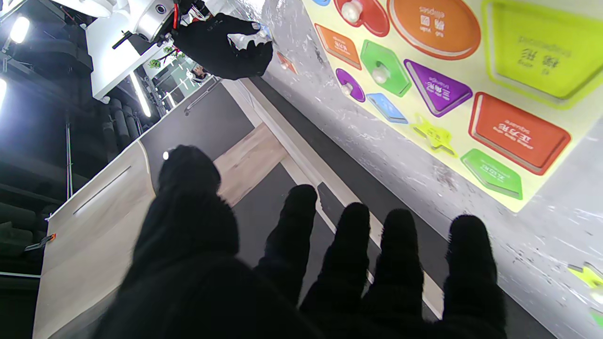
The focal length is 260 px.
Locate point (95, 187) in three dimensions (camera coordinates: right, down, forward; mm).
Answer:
(-835, 85, 1022)

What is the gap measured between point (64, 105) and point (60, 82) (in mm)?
303

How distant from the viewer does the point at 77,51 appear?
114.61 inches

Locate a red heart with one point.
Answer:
(361, 12)

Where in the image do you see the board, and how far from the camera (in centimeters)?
(452, 59), 14.4 centimeters

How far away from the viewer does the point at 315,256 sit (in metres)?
0.607

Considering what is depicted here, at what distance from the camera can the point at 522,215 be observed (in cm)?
19.7

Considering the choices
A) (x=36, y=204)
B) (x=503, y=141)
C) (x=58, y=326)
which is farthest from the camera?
(x=36, y=204)

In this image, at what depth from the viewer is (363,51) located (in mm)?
210

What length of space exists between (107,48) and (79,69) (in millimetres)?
390

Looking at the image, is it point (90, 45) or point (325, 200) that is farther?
point (90, 45)

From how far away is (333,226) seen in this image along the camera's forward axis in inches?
24.15

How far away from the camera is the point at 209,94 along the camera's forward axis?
1088 millimetres

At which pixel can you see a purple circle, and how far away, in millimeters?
(350,84), 275 millimeters

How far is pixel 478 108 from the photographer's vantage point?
0.156 meters

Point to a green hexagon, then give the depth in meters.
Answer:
(384, 63), 0.198 meters

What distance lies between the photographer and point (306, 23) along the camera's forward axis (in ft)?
0.844

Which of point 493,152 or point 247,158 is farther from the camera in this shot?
point 247,158

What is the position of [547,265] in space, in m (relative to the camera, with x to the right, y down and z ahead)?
(0.211, 0.087, 0.220)

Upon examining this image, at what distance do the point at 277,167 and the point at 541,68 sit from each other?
67.4 cm

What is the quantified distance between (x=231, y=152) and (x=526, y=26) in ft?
2.744
